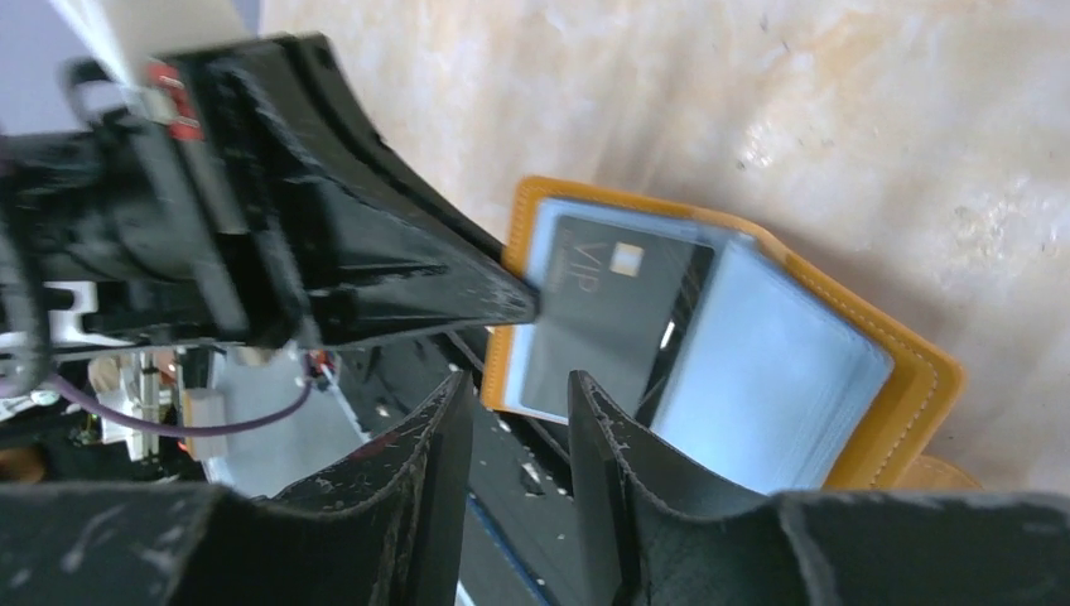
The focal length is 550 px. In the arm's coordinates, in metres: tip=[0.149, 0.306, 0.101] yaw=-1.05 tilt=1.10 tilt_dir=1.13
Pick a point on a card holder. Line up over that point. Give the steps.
Card holder: pixel (907, 410)
Where the gripper would land: (658, 359)
Offset right in the picture ≈ 0.076 m
Offset up in the picture ≈ -0.004 m
Picture right, in the arm's axes = (cos(yaw), sin(yaw)) = (cos(-1.05), sin(-1.05)) = (0.498, -0.867)
Picture up, in the arm's axes = (-sin(yaw), cos(yaw)) = (0.867, 0.498)
Move = offset right · picture right + offset up · picture up = 0.076 · (0.498, -0.867) + (-0.004) · (0.867, 0.498) = (0.034, -0.068) m
Goal = tip + move = (0.149, 0.306) + (0.034, -0.068) = (0.183, 0.238) m
Length of the move = √(0.034² + (-0.068)²) = 0.076 m
Lined up before the move (within 0.02 m)? 0.076 ≥ 0.02, so no
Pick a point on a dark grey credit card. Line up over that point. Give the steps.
Dark grey credit card: pixel (622, 270)
Where the gripper would land: (658, 359)
Offset right in the picture ≈ -0.005 m
Offset up in the picture ≈ 0.031 m
Picture right, in the arm's axes = (cos(yaw), sin(yaw)) = (cos(-1.05), sin(-1.05)) = (0.498, -0.867)
Picture up, in the arm's axes = (-sin(yaw), cos(yaw)) = (0.867, 0.498)
Move = offset right · picture right + offset up · picture up = -0.005 · (0.498, -0.867) + 0.031 · (0.867, 0.498) = (0.024, 0.020) m
Goal = tip + move = (0.149, 0.306) + (0.024, 0.020) = (0.173, 0.326) m
Length of the move = √(0.024² + 0.020²) = 0.031 m
Lined up before the move (within 0.02 m)? 0.031 ≥ 0.02, so no
